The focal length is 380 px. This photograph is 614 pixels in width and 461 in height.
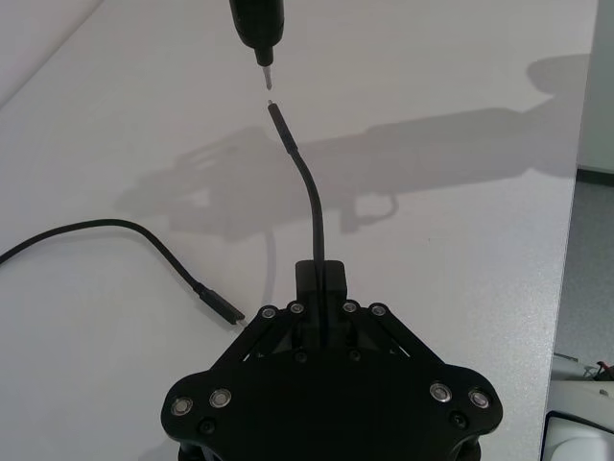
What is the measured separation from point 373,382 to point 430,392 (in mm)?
15

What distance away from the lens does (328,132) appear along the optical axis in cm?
33.3

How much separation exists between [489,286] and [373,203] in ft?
0.32

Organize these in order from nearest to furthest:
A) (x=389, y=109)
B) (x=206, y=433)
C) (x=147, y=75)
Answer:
(x=206, y=433)
(x=389, y=109)
(x=147, y=75)

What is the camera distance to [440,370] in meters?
0.11

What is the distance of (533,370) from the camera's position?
0.21 metres

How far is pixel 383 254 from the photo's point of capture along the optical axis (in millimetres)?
259

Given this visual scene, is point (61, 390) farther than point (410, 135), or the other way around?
point (410, 135)

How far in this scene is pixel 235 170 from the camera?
318mm

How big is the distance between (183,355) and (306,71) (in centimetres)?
29.5

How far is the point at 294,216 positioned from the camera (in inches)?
11.35

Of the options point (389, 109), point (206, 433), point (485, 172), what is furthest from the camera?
point (389, 109)

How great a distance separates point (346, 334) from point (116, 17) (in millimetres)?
537

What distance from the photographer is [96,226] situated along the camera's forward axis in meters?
0.29

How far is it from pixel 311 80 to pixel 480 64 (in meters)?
0.17

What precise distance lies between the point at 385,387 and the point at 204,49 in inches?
17.27

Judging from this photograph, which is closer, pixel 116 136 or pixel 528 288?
pixel 528 288

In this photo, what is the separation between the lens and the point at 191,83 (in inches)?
15.59

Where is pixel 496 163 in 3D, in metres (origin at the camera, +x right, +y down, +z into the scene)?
(0.149, -0.048, 0.297)

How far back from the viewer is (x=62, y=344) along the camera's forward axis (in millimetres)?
236

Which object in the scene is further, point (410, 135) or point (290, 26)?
point (290, 26)

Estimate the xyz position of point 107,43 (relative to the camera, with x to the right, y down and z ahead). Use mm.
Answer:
(-242, -218, 452)

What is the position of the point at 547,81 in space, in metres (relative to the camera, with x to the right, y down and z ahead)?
(0.222, -0.133, 0.347)
